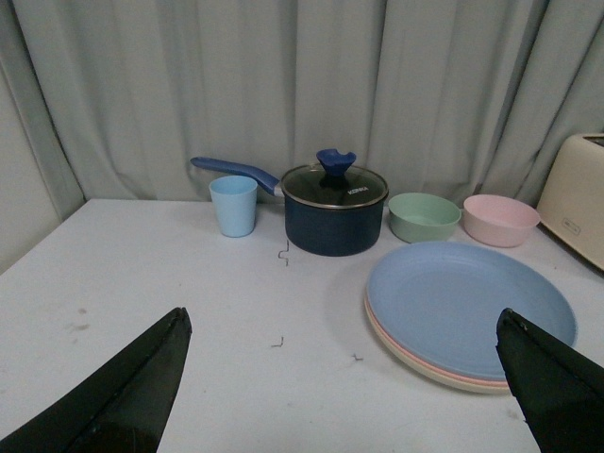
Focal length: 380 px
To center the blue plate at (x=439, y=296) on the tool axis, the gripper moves 6.7 inches to the right and 9.7 inches down.
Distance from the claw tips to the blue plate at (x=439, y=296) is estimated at 16.8 inches.
